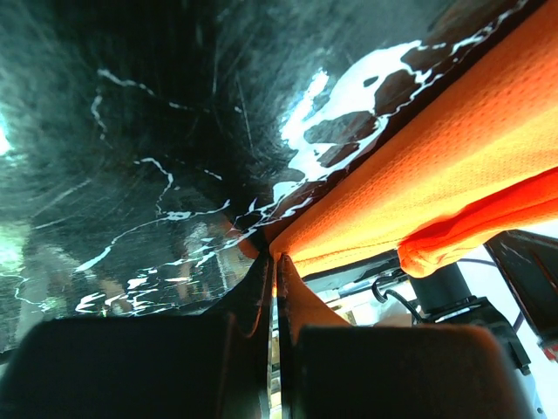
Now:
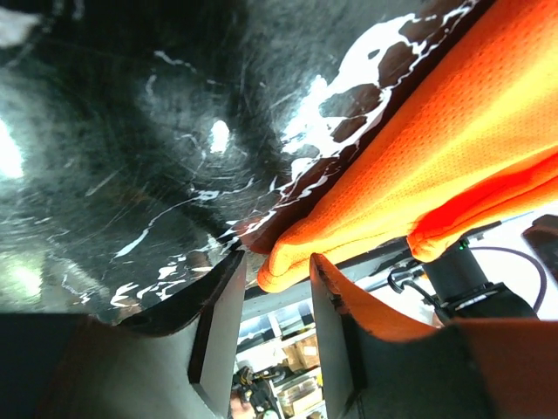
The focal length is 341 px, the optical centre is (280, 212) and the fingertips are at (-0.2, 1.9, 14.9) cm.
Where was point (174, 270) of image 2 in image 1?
[145, 281]
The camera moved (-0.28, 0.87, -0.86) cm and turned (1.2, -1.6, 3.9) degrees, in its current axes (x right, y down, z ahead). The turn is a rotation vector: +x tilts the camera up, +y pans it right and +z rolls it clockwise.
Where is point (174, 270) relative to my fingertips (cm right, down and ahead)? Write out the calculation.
In image 1: (145, 281)
Lens distortion: small
With the camera's turn undone = (145, 281) rotated by (-1.2, 1.6, -3.9) degrees = (160, 296)
Shift in y = 296 − 270 = 26 px
Pixels from centre = 296 − 212 = 84 px
Depth = (focal length × move down − pixels from centre × move ahead) ÷ shift = (341 × 0.87 − 84 × (-0.86)) ÷ 26 = (296.67 − (-72.24)) ÷ 26 = 368.91 ÷ 26 = 14.2 cm
Right of the camera = (x − centre x) × depth ÷ focal length = (174 − 280) × 14.2 ÷ 341 = -4.4 cm
Down from the camera = (y − centre y) × depth ÷ focal length = (270 − 212) × 14.2 ÷ 341 = 2.4 cm
Offset = (right, down, depth) − fingertips = (-4.4, 2.4, 14.2) − (-0.2, 1.9, 14.9) = (-4.2, 0.5, -0.7) cm
If I closed now, would that point be between the fingertips? maybe
